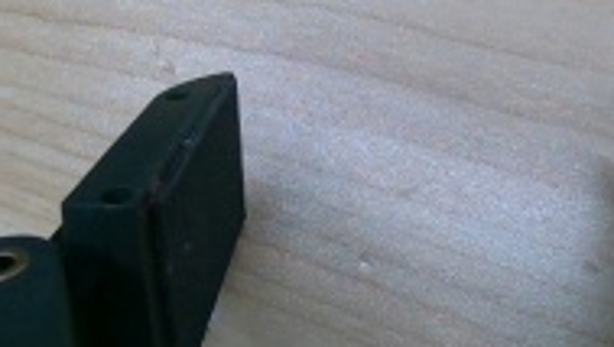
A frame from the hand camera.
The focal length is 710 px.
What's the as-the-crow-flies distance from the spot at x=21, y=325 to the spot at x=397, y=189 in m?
0.062
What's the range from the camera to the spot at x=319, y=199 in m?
0.109
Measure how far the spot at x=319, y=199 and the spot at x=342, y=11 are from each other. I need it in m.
0.035
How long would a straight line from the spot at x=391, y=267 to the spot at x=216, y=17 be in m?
0.054
